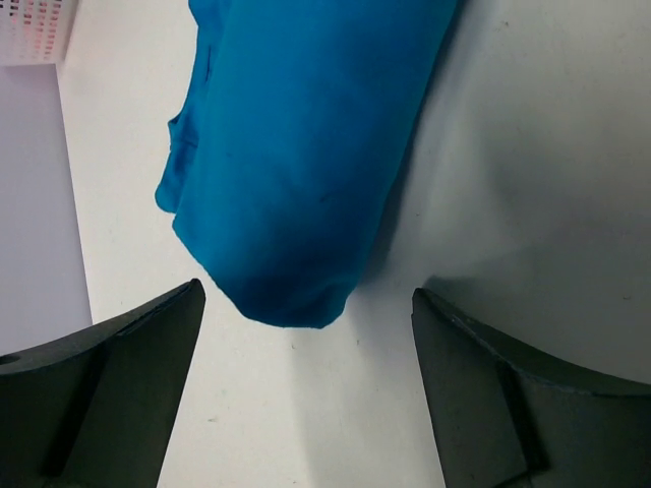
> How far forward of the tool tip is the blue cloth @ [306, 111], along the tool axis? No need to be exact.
3 cm along the approach axis.
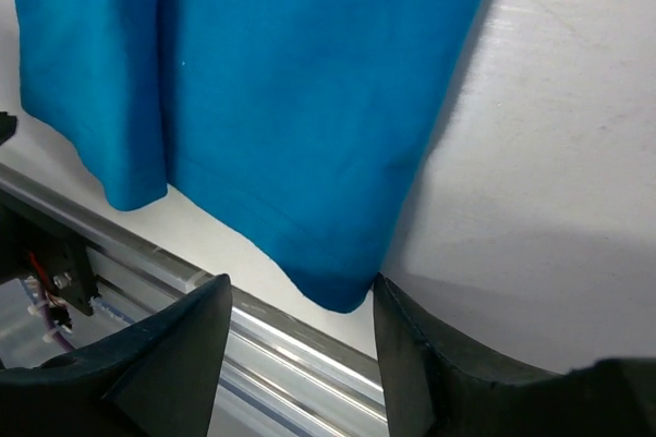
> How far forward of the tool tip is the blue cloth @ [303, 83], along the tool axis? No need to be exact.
4 cm along the approach axis.
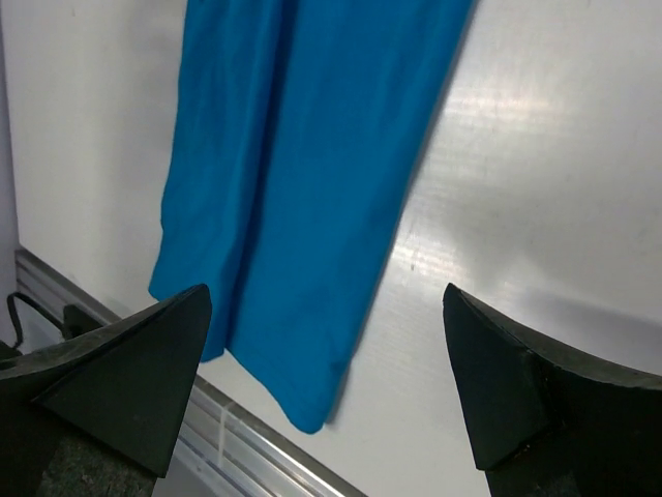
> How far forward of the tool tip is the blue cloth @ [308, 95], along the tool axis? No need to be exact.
14 cm along the approach axis.
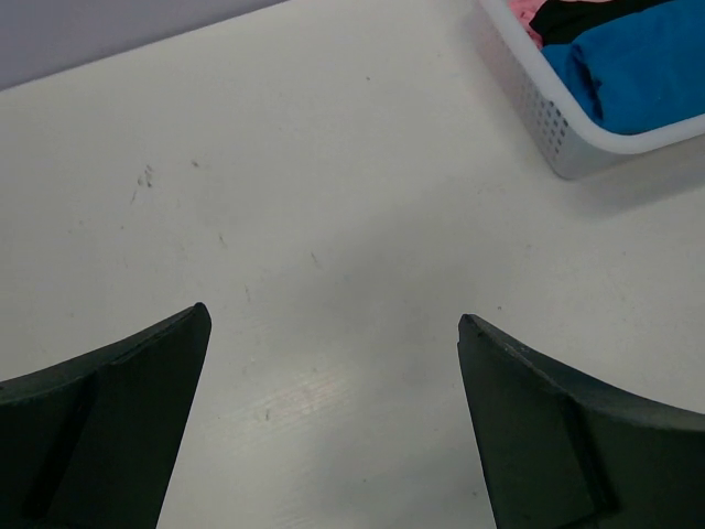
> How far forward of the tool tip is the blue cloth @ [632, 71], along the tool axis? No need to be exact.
24 cm along the approach axis.
